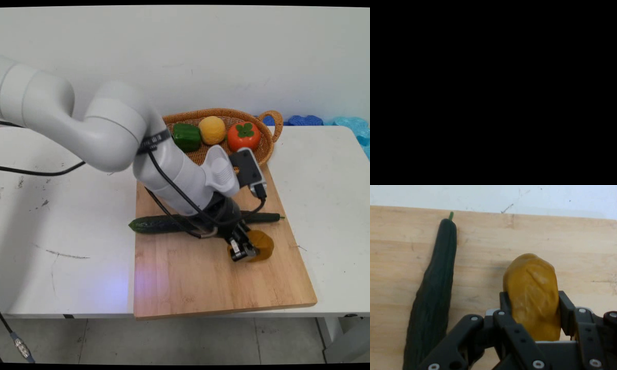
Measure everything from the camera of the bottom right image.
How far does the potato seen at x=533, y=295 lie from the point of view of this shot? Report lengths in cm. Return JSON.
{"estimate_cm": 17.6}

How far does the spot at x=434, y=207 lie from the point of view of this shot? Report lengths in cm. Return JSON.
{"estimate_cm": 30.7}

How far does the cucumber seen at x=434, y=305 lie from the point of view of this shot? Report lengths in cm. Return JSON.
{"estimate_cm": 22.4}

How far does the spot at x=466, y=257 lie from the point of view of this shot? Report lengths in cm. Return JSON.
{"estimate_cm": 27.0}

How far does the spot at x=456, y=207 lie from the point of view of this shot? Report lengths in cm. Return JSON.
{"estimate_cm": 30.7}

